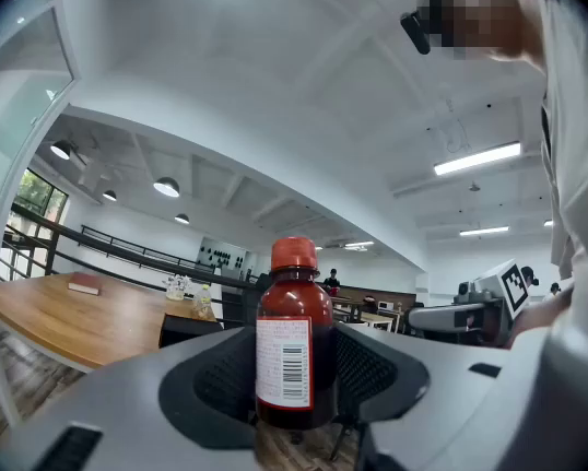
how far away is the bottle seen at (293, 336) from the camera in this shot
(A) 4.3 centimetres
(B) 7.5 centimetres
B

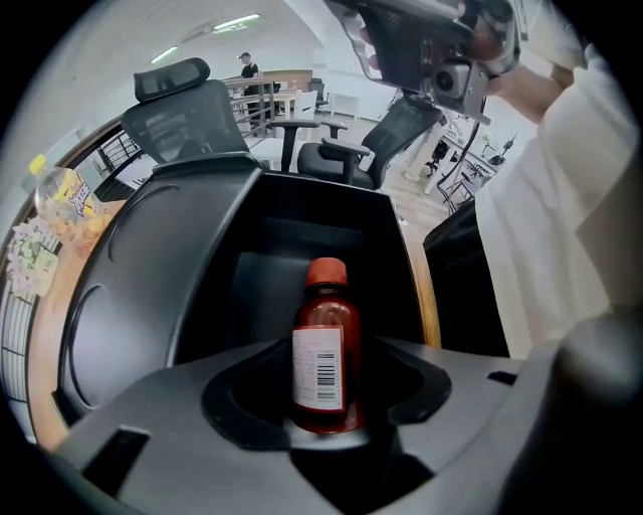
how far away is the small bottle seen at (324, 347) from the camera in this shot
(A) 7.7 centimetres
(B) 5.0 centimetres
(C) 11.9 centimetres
A

